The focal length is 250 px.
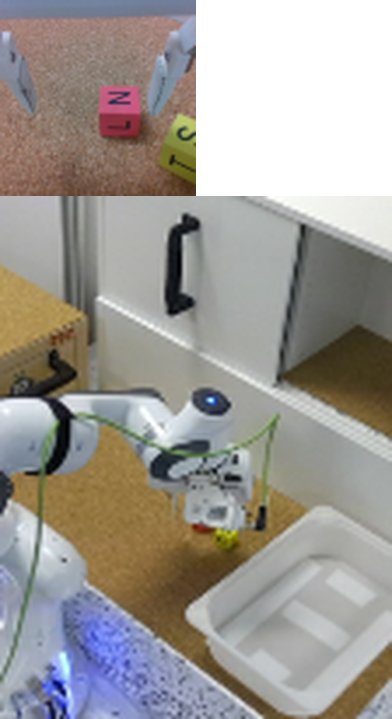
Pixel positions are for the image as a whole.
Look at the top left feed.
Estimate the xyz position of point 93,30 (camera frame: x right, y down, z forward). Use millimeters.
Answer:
(-7, -97, 365)

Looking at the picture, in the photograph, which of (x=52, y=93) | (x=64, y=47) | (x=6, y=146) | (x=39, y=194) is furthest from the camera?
(x=64, y=47)

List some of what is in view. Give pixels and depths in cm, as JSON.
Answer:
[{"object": "yellow block", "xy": [182, 146], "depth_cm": 19.1}, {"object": "pink block", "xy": [119, 110], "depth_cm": 21.4}]

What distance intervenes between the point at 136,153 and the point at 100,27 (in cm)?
20.9

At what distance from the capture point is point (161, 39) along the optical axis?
343 mm

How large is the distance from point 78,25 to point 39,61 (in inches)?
3.67

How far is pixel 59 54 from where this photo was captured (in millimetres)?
330

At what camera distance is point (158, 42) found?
33.9 cm

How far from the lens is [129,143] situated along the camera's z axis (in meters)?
0.234

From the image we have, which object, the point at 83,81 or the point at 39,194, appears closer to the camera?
the point at 39,194

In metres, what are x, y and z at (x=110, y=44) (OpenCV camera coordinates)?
(0.016, -0.071, 0.340)

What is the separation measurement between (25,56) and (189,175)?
0.774 ft

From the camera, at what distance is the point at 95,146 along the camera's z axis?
234mm

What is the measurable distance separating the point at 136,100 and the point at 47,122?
0.307ft

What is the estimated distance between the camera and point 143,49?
0.330m

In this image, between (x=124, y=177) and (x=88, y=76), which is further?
(x=88, y=76)

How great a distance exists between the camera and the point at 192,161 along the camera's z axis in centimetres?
18.9

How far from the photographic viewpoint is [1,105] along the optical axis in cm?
27.3
